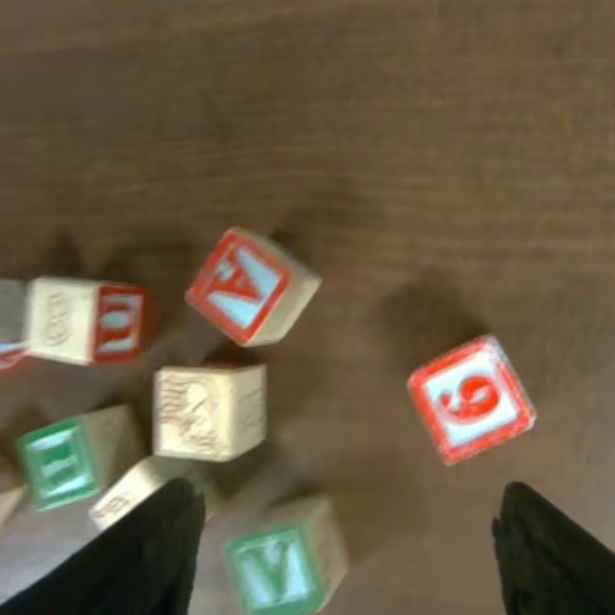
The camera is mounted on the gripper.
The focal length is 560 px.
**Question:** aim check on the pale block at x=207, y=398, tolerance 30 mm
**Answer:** Nope

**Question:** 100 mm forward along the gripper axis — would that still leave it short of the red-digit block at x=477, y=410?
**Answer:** Nope

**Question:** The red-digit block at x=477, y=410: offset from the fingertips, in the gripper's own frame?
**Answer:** 40 mm to the right, 29 mm down and 69 mm forward

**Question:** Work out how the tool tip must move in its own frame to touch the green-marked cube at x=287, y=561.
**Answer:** 20 mm to the left, 84 mm down and 61 mm forward

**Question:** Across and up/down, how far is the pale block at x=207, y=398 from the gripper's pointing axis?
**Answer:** 49 mm to the left and 39 mm down

